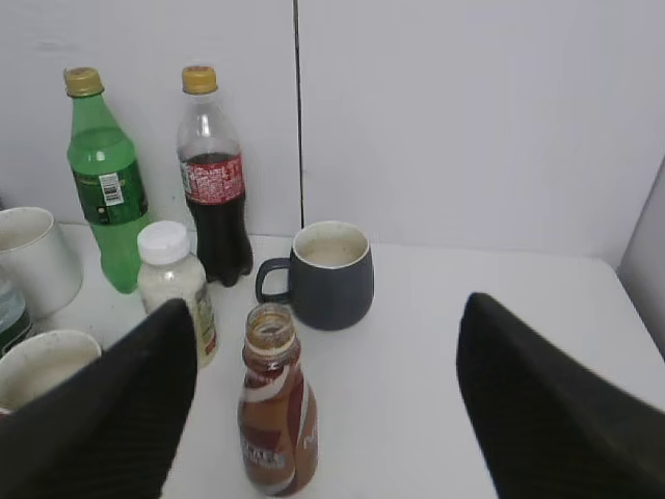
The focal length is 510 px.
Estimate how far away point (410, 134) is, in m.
0.540
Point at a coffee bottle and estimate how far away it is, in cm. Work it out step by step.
Location: (275, 417)
Opposite edges: (239, 401), (314, 397)
Span in the image = √((314 - 239)² + (401 - 397)²) = 75 px
Real span ≈ 5.0 cm
Distance from the camera = focal length × real span / span in the image = 510 × 5.0 / 75 = 34.0 cm
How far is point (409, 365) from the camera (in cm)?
47.0
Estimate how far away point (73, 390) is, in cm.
8.0
